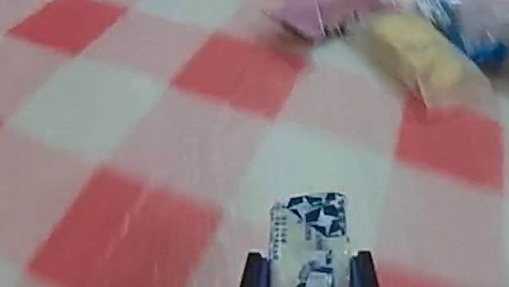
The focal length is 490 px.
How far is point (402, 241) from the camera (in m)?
0.187
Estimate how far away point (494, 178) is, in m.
0.222
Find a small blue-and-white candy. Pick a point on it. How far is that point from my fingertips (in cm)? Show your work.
Where the fingertips would meet: pixel (310, 276), depth ≈ 13.1 cm
Small blue-and-white candy: pixel (312, 262), depth ≈ 11.8 cm
Ahead = object depth − fingertip depth = 11.8 − 13.1 = -1.3 cm
Right of the fingertips ≈ 0.0 cm
Down from the fingertips ≈ -0.7 cm
Straight-line distance = √(ahead² + right² + down²) = √((-1.3)² + 0.0² + (-0.7)²) = 1.5 cm
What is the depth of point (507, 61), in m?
0.268
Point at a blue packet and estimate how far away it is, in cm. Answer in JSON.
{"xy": [498, 38], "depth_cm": 26.6}
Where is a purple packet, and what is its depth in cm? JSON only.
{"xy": [324, 14], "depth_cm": 26.8}
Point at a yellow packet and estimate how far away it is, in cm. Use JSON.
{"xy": [422, 54], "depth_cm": 25.5}
